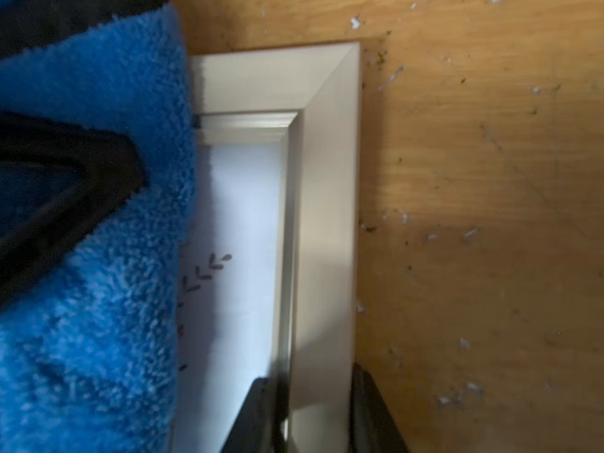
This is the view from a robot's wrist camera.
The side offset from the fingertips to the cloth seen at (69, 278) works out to 61 mm left.
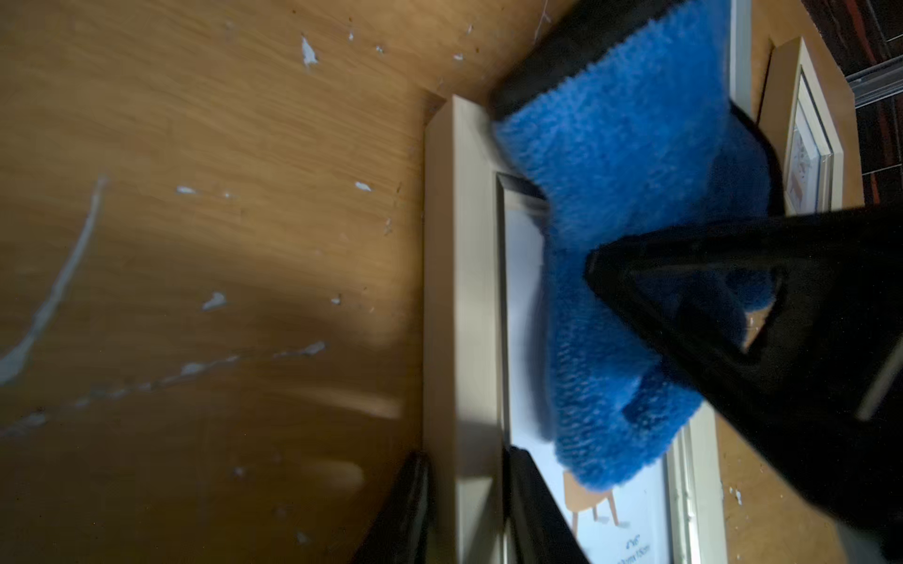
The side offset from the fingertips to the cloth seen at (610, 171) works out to 48 mm right.
